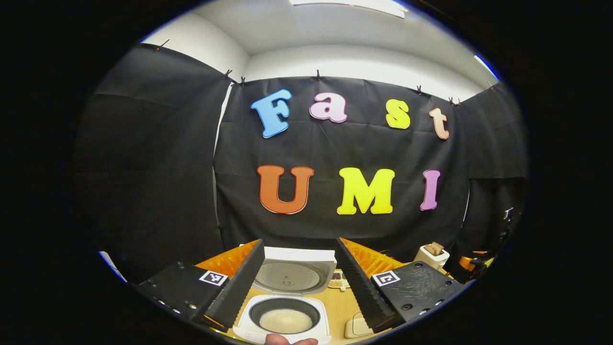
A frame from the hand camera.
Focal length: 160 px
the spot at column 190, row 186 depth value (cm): 64.0
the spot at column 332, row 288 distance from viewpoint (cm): 47.9
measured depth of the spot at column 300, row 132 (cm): 83.4
